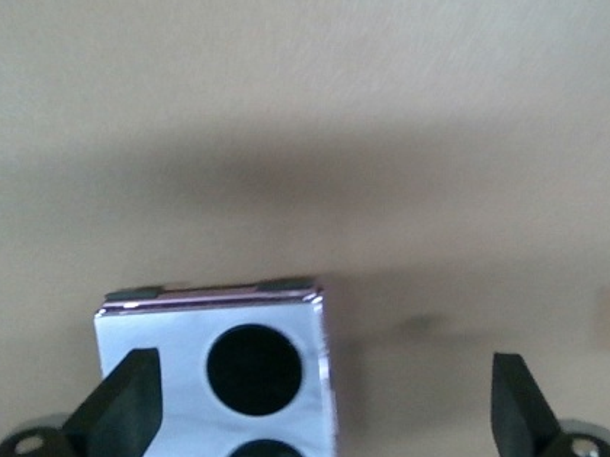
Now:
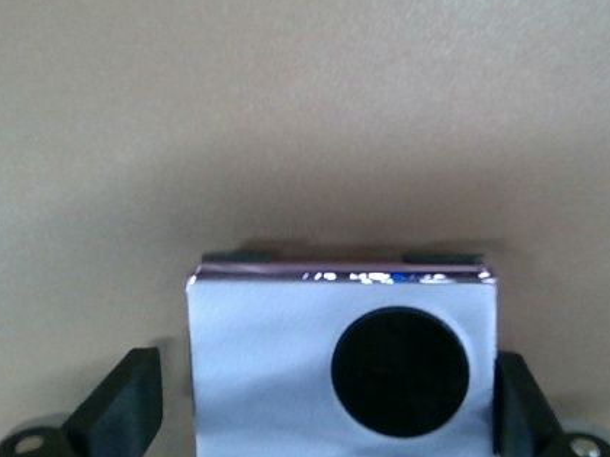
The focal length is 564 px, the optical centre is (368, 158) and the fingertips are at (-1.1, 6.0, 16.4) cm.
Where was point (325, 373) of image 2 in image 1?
[201, 375]
